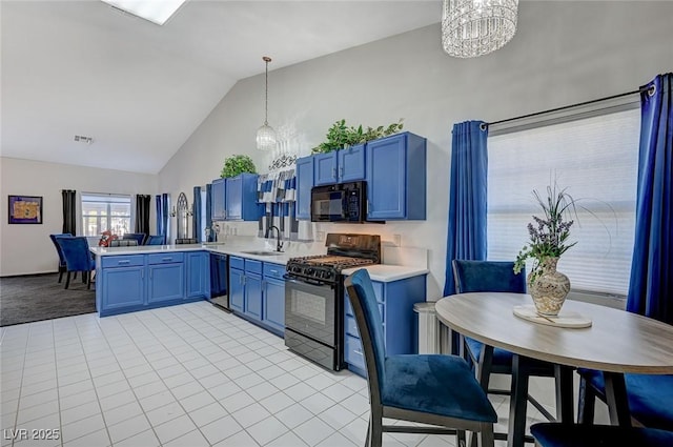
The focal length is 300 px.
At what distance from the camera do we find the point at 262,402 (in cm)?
221

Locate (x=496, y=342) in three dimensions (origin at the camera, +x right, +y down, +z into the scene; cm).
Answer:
(62, 46, 115)

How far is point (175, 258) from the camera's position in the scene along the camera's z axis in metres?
4.74

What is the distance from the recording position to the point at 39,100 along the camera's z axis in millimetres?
5164

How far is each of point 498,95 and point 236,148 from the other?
4477 millimetres

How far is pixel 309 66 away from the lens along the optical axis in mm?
4066

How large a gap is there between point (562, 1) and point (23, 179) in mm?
10290

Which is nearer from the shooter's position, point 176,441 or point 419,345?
point 176,441

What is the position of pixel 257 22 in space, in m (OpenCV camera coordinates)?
(-0.88, -2.22, 3.32)

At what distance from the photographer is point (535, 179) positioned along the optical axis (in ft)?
7.51

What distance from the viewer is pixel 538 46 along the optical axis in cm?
222

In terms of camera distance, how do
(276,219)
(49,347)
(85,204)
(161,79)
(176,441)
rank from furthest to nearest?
(85,204), (161,79), (276,219), (49,347), (176,441)

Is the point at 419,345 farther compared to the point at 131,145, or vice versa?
the point at 131,145

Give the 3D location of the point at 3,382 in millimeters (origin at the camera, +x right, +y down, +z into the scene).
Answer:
(-2712, 1294, 2447)

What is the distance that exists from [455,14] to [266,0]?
2.11 metres

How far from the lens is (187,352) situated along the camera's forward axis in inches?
120

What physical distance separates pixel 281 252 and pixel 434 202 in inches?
92.3

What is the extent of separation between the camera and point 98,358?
2.91m

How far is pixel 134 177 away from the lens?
344 inches

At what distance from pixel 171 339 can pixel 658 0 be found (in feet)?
16.0

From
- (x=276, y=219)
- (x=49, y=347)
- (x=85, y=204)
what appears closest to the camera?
(x=49, y=347)

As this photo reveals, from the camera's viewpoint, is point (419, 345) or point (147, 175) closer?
point (419, 345)

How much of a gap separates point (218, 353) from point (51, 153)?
7.34 m
